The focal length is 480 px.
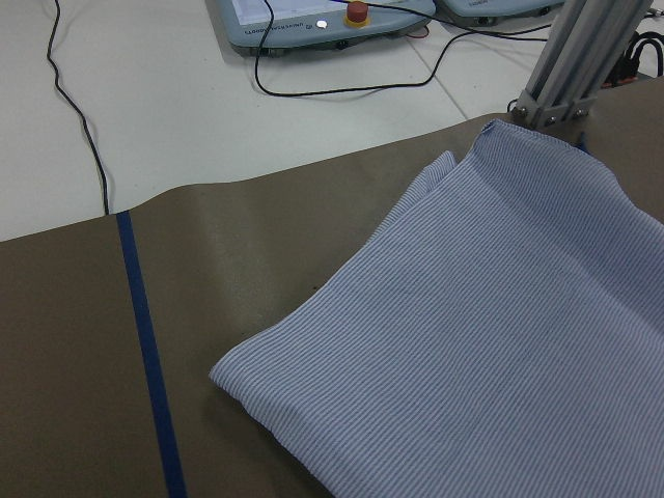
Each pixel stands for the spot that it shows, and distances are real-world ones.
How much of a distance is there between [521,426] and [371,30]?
0.549m

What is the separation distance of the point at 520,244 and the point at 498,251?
2.1 cm

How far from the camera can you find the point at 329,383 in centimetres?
30.3

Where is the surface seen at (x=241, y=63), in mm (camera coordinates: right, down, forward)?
(-123, -254, 652)

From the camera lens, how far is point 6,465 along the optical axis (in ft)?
0.915

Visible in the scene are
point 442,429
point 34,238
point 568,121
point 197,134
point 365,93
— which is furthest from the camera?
point 365,93

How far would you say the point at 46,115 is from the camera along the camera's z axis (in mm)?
582

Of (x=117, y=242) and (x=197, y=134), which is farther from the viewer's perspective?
(x=197, y=134)

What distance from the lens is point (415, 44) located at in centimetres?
69.1

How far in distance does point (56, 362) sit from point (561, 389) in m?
0.331

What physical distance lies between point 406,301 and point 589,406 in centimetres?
13.6

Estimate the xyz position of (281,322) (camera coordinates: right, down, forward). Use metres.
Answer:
(-0.033, 0.046, 0.313)

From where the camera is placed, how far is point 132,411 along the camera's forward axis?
0.980 feet

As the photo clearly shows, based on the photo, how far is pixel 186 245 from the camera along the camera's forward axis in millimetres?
364

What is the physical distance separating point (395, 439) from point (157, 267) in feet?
0.674

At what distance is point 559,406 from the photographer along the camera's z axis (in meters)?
0.312

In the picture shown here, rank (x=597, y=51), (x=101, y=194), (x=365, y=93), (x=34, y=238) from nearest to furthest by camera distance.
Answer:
(x=34, y=238) → (x=597, y=51) → (x=101, y=194) → (x=365, y=93)

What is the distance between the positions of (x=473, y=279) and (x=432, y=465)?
0.137 metres

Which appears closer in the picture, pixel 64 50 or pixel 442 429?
pixel 442 429

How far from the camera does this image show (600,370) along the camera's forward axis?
326 mm

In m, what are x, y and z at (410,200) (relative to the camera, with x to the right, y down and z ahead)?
(0.062, -0.041, 0.384)

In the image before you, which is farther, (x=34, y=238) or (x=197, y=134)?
(x=197, y=134)

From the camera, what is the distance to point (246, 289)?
13.72 inches
